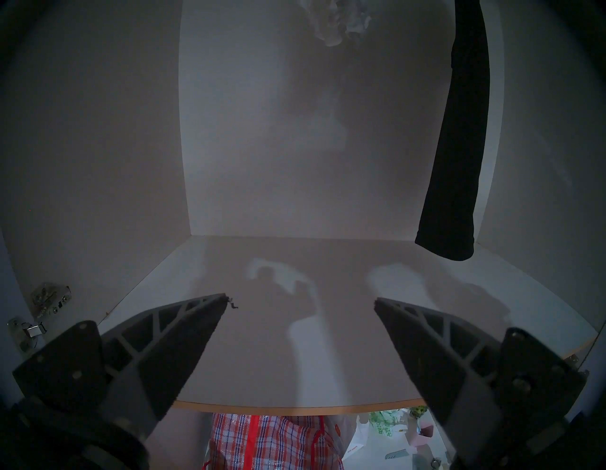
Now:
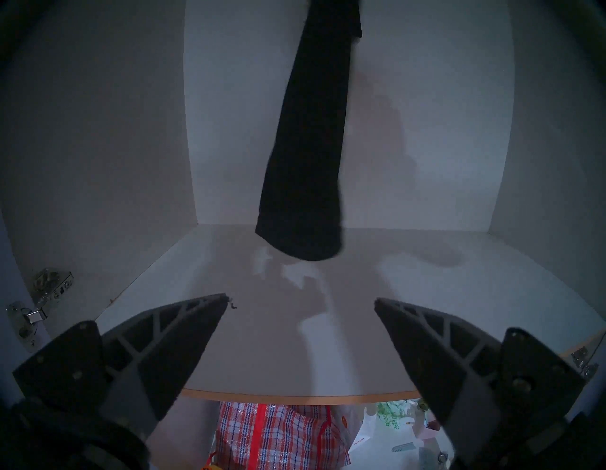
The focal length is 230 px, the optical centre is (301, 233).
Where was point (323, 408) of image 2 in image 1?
[316, 418]
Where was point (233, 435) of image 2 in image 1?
[227, 445]
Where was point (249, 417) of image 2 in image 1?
[242, 426]
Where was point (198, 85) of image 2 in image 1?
[193, 98]
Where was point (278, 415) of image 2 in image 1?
[271, 425]
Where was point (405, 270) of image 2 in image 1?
[395, 281]
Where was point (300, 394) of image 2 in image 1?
[294, 406]
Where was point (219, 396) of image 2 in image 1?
[212, 407]
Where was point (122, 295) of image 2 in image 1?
[117, 307]
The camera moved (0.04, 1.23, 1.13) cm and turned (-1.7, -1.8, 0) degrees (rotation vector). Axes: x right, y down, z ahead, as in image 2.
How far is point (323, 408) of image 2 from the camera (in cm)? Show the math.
In image 1: (316, 418)
Lens distortion: too large to triangulate
Depth ≈ 70.9 cm
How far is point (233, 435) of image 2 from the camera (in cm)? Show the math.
In image 1: (227, 445)
Lens distortion: too large to triangulate
Depth ≈ 65.6 cm
